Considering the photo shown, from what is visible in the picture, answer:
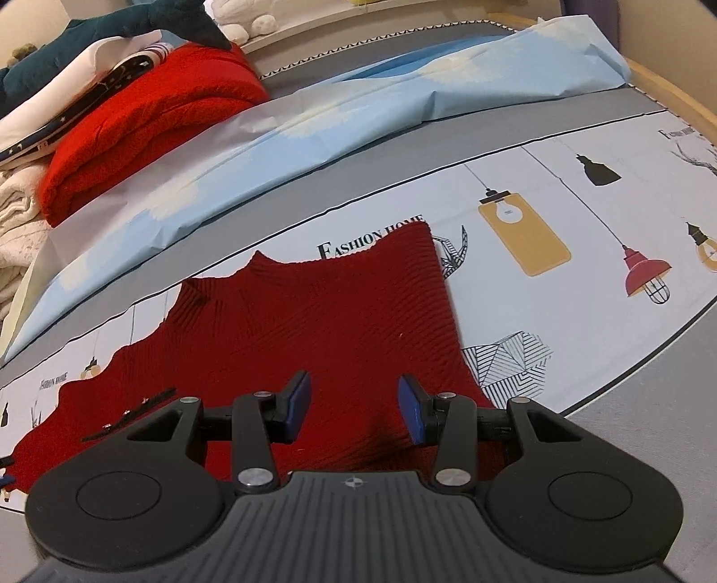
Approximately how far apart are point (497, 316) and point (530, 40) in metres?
0.66

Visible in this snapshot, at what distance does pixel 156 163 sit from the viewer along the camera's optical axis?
55.7cm

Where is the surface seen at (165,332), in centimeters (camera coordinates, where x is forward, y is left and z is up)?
(36.0, 23.4, -3.9)

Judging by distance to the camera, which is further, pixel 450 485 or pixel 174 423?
pixel 174 423

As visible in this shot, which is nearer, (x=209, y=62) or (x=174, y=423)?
(x=174, y=423)

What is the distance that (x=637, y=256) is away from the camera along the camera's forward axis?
0.27 m

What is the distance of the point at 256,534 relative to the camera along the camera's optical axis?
42 millimetres

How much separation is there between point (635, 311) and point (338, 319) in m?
0.29

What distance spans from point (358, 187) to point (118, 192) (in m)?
0.54

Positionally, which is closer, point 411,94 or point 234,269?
point 234,269

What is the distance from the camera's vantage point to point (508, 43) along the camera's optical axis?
0.50 meters

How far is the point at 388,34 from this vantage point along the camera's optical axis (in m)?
0.86

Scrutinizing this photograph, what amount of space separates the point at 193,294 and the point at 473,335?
1.021 ft

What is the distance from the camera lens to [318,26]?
80.2 centimetres

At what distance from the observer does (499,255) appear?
32.1cm

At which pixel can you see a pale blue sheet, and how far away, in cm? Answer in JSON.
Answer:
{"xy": [313, 117], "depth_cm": 55.5}

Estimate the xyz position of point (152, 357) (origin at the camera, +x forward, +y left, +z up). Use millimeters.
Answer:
(351, 250, -70)

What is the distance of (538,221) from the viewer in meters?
0.33
